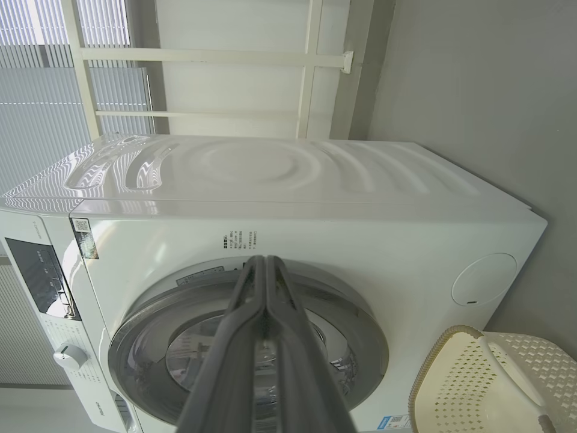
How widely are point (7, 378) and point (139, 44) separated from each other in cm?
242.6

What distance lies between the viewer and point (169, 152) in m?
0.565

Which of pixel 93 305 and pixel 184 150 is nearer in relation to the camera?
pixel 93 305

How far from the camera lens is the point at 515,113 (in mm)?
515

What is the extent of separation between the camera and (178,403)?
1.639 feet

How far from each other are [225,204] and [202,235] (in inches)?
2.20

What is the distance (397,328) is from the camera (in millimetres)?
506

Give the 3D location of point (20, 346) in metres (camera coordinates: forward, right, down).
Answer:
(1.662, -1.723, 0.842)

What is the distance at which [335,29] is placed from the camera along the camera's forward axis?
105.9 centimetres

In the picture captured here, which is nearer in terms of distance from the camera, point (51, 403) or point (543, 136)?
point (543, 136)

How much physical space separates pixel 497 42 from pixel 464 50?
89 millimetres

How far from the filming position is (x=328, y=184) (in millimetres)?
486

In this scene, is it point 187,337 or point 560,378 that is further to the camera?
point 187,337

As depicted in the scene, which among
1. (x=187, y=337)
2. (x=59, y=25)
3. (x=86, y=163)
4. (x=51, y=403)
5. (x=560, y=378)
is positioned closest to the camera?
(x=560, y=378)

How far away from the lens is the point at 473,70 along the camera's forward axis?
1.982 feet

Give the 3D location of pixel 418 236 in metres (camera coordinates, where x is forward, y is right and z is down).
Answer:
(0.418, 0.175, 0.027)

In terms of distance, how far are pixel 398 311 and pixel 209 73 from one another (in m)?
0.972

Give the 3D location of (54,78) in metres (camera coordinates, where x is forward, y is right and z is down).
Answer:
(1.046, -0.930, -0.554)

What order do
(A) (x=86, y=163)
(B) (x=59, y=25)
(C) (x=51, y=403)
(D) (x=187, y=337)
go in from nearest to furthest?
1. (D) (x=187, y=337)
2. (A) (x=86, y=163)
3. (B) (x=59, y=25)
4. (C) (x=51, y=403)

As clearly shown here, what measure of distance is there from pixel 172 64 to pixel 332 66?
565 millimetres

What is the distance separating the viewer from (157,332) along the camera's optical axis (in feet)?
1.380

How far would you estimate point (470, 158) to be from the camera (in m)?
0.615

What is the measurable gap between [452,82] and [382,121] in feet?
0.995
